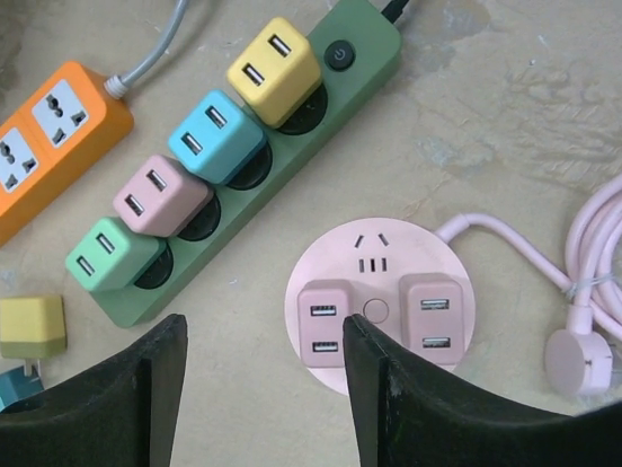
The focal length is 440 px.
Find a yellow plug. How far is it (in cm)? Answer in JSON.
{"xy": [275, 73], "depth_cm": 21.1}
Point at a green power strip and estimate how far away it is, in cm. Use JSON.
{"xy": [355, 21], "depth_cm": 24.5}
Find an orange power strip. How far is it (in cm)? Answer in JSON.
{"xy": [70, 123], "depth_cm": 29.0}
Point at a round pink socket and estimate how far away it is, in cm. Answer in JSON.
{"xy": [370, 253], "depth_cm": 25.4}
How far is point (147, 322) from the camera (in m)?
0.321
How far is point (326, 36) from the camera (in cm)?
24.9
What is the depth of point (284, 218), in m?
0.293
